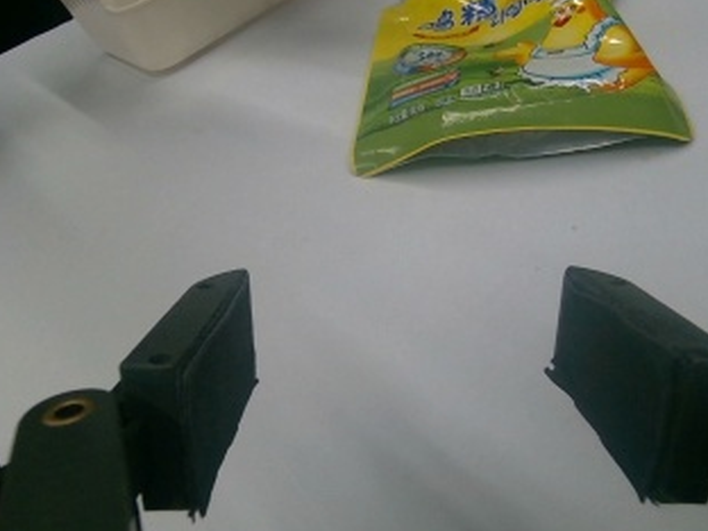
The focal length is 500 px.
Query: i need the depth for the point at <14, 150>
[a] 189 millimeters
[b] 352 millimeters
Result: [b]
Query: Give the depth of the point at <223, 357> relative to the camera.
[a] 81 millimeters
[b] 129 millimeters
Result: [a]
Query: depth of the point at <85, 73>
[a] 865 millimeters
[b] 197 millimeters
[c] 413 millimeters
Result: [c]
Query: the depth at the point at <457, 418>?
[a] 331 millimeters
[b] 69 millimeters
[c] 151 millimeters
Result: [c]
Query: Measure the straight-line distance from the point at <85, 73> to the point at <73, 35>.
[a] 109 millimeters
[b] 196 millimeters
[c] 34 millimeters
[d] 61 millimeters
Result: [a]
Query: the point at <602, 207> or the point at <609, 321> nearer to camera
[a] the point at <609, 321>
[b] the point at <602, 207>
Result: [a]
